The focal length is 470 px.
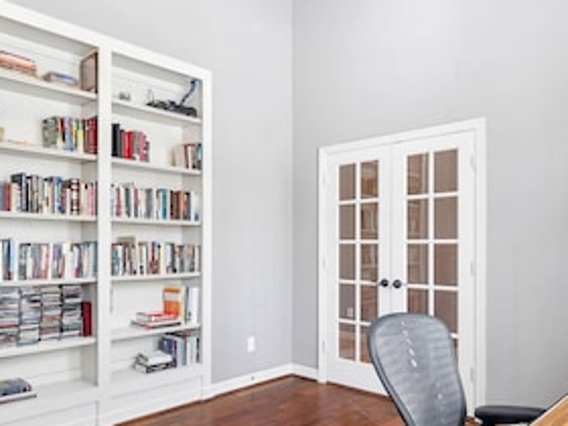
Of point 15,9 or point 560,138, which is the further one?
point 560,138

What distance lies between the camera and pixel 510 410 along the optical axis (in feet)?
5.24

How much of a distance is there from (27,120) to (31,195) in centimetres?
51

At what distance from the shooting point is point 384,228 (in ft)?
12.3

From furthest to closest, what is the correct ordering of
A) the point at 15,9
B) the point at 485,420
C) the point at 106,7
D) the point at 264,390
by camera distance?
the point at 264,390 → the point at 106,7 → the point at 15,9 → the point at 485,420

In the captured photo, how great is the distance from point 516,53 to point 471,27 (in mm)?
366

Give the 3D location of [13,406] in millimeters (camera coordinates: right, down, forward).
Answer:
(-1484, 1058, 2273)

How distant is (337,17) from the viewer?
13.6ft

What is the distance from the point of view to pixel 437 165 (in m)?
3.54

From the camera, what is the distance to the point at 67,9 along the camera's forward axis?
9.11ft

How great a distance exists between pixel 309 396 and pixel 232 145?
206 cm

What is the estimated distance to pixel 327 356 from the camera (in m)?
3.93

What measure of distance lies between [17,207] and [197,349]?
1.61 metres

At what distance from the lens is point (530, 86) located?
324 cm

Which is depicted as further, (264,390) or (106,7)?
(264,390)

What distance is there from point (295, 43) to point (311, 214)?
1536 mm

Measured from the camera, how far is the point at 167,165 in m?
3.42

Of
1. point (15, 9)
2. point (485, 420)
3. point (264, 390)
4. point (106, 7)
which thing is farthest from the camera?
point (264, 390)

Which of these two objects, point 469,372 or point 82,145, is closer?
point 82,145

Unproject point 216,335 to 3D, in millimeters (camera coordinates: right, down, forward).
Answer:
(-557, 962, 3494)

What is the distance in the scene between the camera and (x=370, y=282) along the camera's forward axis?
3783 mm

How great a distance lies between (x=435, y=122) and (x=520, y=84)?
53 cm

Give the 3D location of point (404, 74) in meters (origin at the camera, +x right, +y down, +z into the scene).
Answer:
(0.83, -0.99, 3.74)
